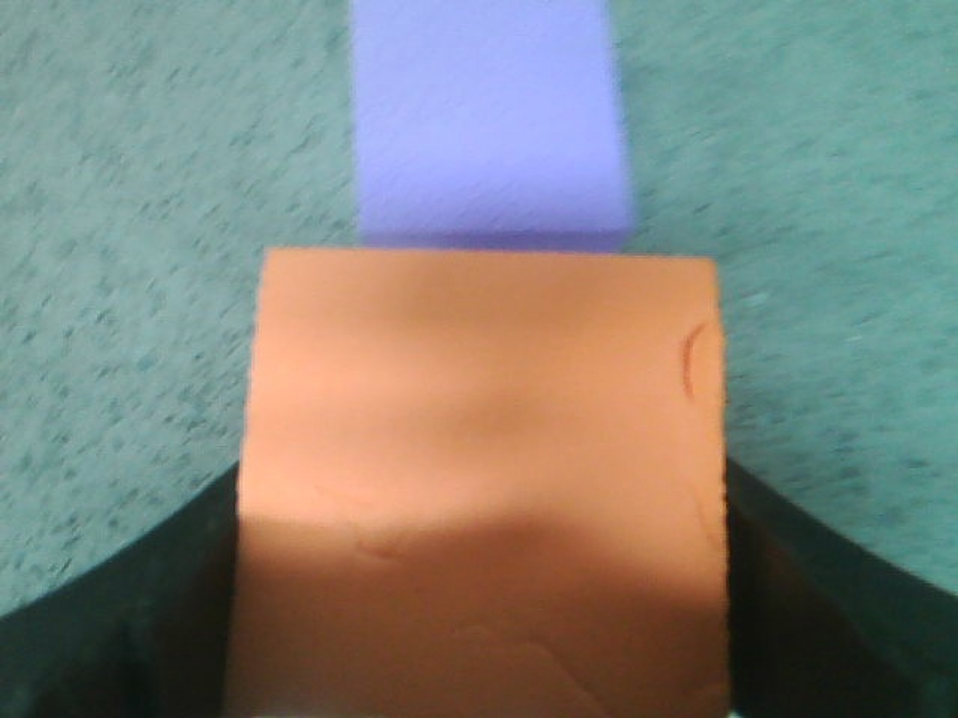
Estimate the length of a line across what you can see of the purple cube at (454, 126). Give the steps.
Real size ≈ 6.1 cm
Edge pixels: (354, 126), (623, 126)
Size in the image = 623 - 354 = 269 px
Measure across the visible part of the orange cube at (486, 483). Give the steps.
Real size ≈ 5.8 cm
Edge pixels: (238, 483), (725, 483)
Size in the image = 725 - 238 = 487 px
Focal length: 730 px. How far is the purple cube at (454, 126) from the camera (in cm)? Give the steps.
Depth = focal length * real size / size in the image = 730 * 6.1 / 269 = 16.6 cm
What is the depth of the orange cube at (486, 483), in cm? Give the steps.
Depth = focal length * real size / size in the image = 730 * 5.8 / 487 = 8.7 cm
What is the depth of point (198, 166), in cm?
22.6
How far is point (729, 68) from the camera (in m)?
0.244
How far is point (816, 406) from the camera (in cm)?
21.7
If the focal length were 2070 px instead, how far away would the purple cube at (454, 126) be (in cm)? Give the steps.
Depth = focal length * real size / size in the image = 2070 * 6.1 / 269 = 46.9 cm
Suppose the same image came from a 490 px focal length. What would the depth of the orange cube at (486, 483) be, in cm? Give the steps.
Depth = focal length * real size / size in the image = 490 * 5.8 / 487 = 5.8 cm
